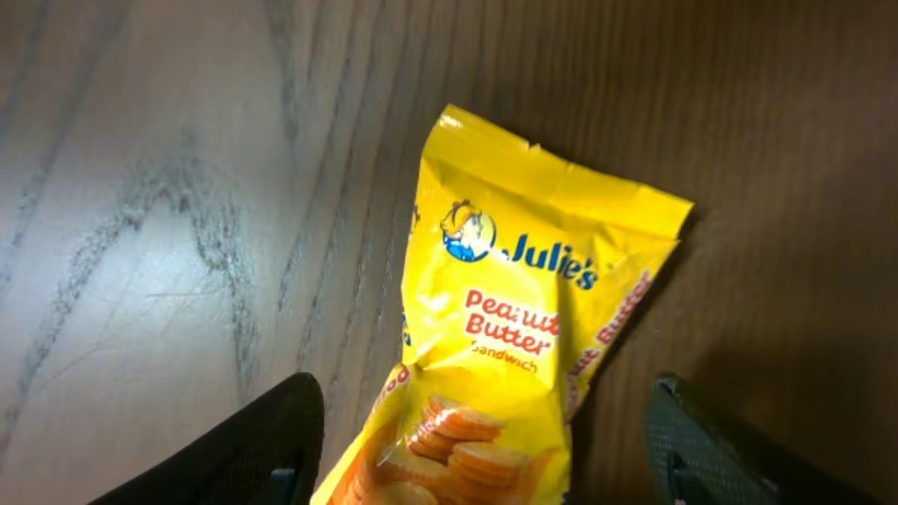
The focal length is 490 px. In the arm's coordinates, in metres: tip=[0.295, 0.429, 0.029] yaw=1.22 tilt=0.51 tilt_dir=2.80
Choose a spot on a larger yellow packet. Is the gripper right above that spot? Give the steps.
Larger yellow packet: pixel (544, 235)
Spot straight below the gripper: (477, 396)
Offset right in the image ≈ 0.015 m
Offset up in the image ≈ 0.035 m
Image right, in the arm's axes = (cos(yaw), sin(yaw)) = (cos(1.22), sin(1.22)) = (0.344, 0.939)
Image up, in the arm's axes = (-sin(yaw), cos(yaw)) = (-0.939, 0.344)
Move = offset right * image right + offset up * image up = 0.015 * (0.344, 0.939) + 0.035 * (-0.939, 0.344) = (-0.028, 0.026) m
Goal = tip + move = (0.295, 0.429) + (-0.028, 0.026) = (0.267, 0.455) m
Length of the move = sqrt((-0.028)^2 + 0.026^2) = 0.038 m
Lined up (within 0.02 m)? 0.038 >= 0.02, so no
